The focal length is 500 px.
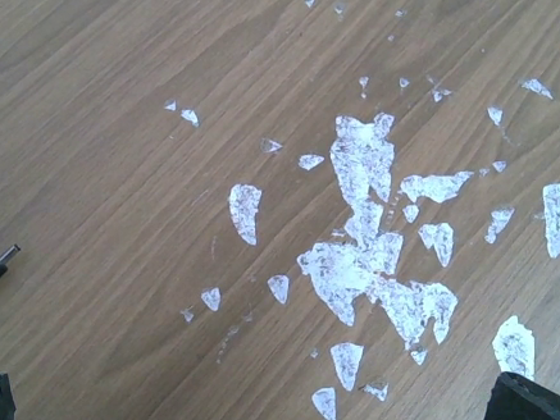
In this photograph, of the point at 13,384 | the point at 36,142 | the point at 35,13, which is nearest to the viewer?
the point at 13,384

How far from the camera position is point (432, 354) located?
193mm

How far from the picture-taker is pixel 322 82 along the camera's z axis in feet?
0.770

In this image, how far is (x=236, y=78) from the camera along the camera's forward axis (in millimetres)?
235

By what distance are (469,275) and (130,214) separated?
14.1 centimetres

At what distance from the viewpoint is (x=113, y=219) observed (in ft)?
0.685

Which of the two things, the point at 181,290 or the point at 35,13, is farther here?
the point at 35,13

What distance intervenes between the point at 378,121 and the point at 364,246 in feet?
0.193

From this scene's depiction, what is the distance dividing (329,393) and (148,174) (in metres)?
0.117

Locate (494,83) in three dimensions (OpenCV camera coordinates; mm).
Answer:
(96, -57, 236)

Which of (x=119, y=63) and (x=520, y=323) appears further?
(x=119, y=63)

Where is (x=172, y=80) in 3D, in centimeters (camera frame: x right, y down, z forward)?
(-5.0, -6.1, 23.4)

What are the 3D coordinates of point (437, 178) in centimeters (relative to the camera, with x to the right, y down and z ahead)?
(6.6, -1.3, 21.9)

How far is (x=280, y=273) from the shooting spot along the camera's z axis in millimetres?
203

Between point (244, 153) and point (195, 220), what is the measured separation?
3.7cm

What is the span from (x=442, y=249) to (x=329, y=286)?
4.8 centimetres

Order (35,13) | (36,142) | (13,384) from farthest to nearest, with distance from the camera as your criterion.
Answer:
1. (35,13)
2. (36,142)
3. (13,384)

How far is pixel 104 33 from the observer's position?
0.242 metres

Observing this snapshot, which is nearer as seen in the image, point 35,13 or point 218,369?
point 218,369

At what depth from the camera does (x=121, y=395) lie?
18.4cm

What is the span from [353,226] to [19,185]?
0.478 feet

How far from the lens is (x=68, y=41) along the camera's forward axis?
241mm

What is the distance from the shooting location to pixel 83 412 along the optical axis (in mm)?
181
